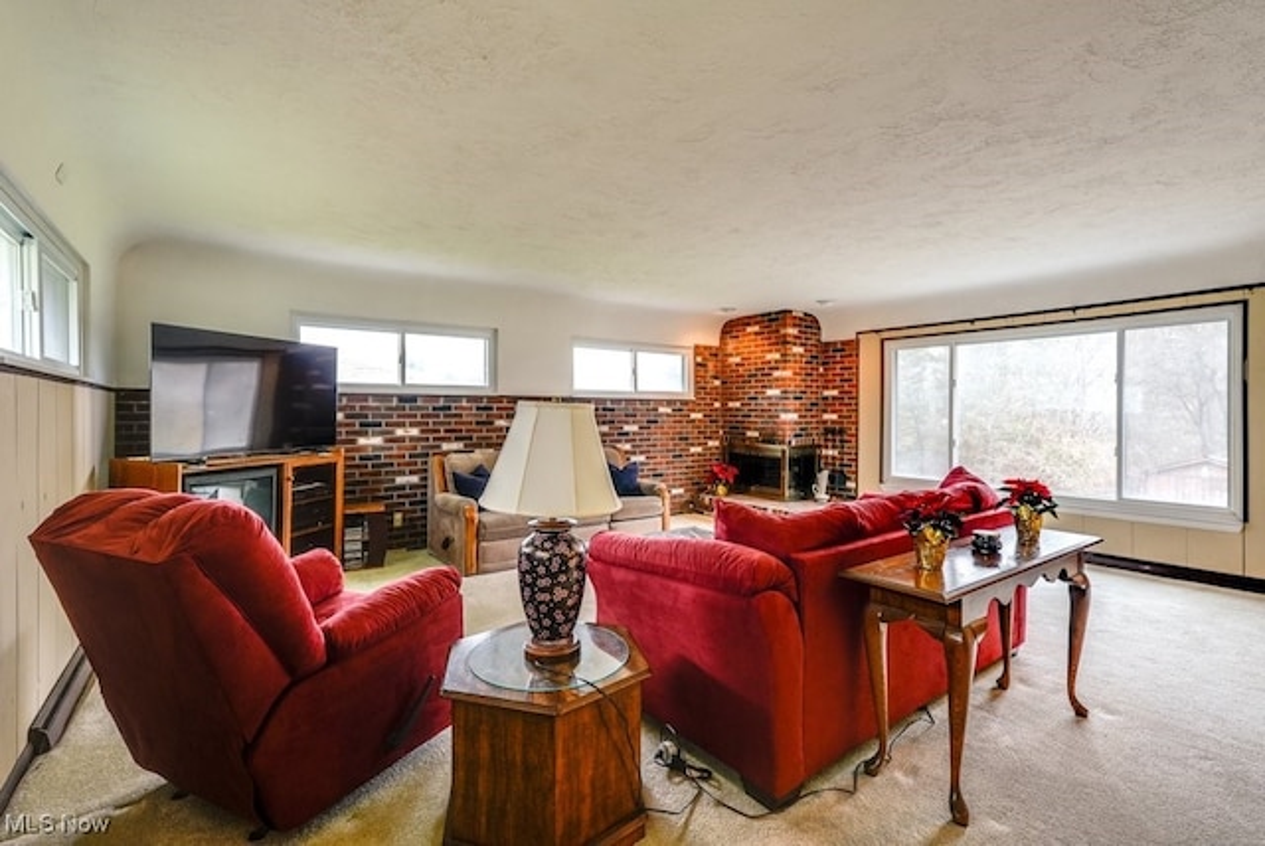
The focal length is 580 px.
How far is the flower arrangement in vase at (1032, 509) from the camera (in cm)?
239.1
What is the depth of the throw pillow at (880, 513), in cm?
222.7
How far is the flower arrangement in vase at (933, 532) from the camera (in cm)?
193.8
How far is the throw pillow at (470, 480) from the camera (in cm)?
474.8
